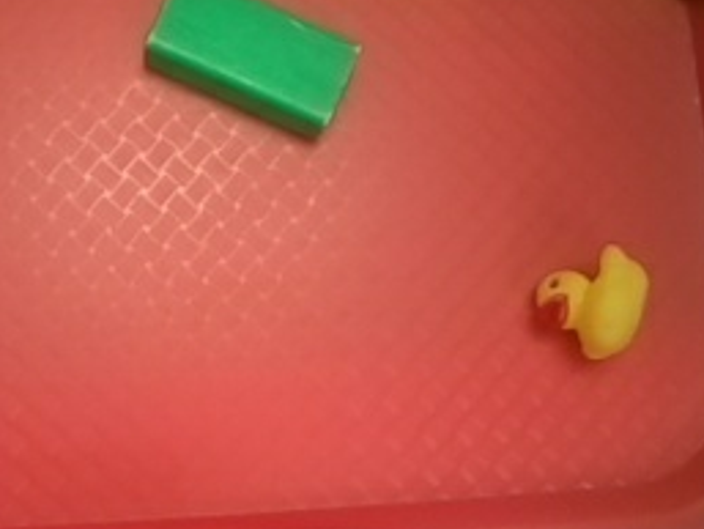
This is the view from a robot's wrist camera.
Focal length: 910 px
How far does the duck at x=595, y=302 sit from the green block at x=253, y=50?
12.6 cm

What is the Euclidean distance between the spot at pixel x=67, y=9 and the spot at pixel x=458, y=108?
12.9 cm

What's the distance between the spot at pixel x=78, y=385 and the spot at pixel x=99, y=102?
8.9 cm

